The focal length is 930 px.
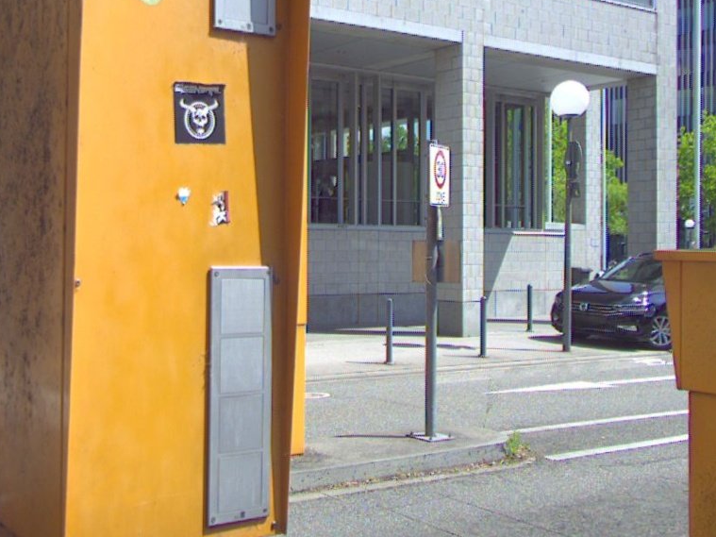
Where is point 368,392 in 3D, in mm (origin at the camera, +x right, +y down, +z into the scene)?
(77, 1187, 9580)

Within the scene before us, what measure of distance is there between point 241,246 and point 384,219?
12.8 metres

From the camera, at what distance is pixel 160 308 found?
12420 mm

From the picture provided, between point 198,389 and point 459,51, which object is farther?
point 459,51

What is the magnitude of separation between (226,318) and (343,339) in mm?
7907

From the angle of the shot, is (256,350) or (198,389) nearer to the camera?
(256,350)

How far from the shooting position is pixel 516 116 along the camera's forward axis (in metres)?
22.0

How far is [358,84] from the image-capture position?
18783 millimetres

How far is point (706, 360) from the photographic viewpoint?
131 inches

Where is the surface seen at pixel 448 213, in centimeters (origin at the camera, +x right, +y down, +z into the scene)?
(147, -90, 1637)

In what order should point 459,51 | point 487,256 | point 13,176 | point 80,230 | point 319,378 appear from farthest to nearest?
point 487,256
point 459,51
point 319,378
point 80,230
point 13,176

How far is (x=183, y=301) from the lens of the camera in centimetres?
1276

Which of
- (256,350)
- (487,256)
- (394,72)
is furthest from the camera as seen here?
(487,256)

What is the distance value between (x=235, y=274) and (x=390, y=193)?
44.5 ft

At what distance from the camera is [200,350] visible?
12059 millimetres

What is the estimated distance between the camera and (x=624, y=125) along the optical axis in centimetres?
2021

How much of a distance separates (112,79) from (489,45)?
648 inches

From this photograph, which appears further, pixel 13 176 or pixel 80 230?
pixel 80 230

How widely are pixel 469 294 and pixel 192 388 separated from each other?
310 inches

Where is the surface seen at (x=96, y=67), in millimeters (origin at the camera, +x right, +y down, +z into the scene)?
(-416, -309, 1433)

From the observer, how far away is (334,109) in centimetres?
1839

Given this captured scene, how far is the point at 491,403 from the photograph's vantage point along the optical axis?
9.31 m

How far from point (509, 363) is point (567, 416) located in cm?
422
